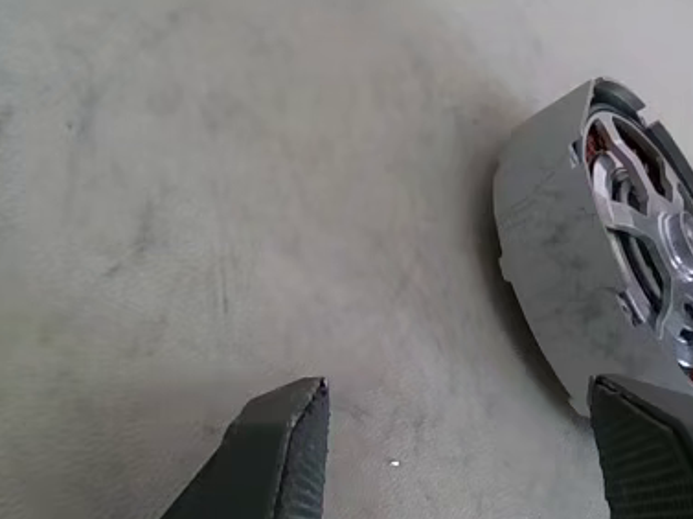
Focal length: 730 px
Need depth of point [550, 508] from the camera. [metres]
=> roughly 0.139 m
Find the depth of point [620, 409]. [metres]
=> roughly 0.105 m
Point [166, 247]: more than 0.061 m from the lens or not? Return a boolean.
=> true
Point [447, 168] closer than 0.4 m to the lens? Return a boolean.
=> true
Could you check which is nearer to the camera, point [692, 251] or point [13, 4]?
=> point [13, 4]
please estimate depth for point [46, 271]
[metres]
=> roughly 0.089 m
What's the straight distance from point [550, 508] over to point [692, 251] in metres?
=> roughly 0.079 m
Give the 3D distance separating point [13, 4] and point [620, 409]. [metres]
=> roughly 0.104 m
